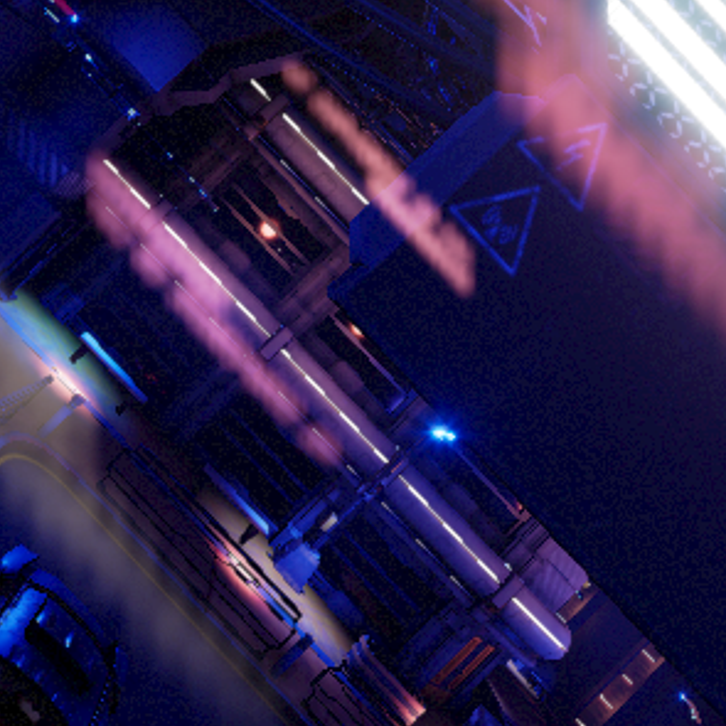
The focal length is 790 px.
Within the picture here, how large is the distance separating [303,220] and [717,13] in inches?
873

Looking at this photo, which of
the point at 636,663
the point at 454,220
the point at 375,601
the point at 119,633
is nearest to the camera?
the point at 454,220

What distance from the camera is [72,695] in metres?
7.71

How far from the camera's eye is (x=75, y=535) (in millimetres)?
14355

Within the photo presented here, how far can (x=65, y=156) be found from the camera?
18211mm

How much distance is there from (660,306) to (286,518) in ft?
76.9

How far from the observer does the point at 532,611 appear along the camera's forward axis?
24.8 meters

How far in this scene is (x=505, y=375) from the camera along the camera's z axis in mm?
1840

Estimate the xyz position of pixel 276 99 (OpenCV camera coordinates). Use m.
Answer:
(-2.51, -7.71, 21.83)

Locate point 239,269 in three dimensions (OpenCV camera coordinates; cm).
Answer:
(-373, -292, 2329)

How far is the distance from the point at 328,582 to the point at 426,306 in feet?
79.3

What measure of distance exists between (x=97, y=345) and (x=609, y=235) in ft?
68.0

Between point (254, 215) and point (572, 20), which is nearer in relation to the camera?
point (572, 20)

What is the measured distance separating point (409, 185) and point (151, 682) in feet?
42.5

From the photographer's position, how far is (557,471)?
74.0 inches

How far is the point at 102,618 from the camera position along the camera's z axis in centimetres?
1312

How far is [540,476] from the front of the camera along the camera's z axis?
1.88 metres

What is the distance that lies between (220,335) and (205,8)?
9.22m

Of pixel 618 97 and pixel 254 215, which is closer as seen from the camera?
pixel 618 97

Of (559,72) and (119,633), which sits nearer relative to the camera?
(559,72)

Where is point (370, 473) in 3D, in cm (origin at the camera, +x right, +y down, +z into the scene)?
(14, 300, 2374)

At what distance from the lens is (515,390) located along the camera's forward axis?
1.85 metres

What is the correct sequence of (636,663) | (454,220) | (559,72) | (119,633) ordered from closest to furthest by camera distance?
(454,220) < (559,72) < (119,633) < (636,663)
